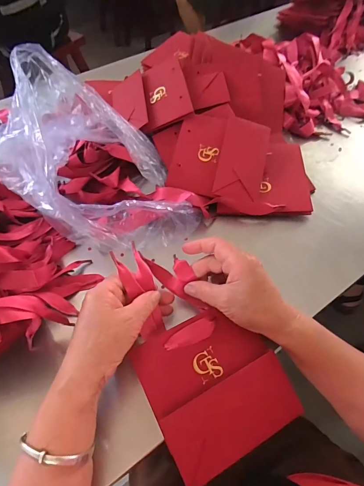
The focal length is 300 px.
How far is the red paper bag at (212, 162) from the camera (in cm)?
46.4
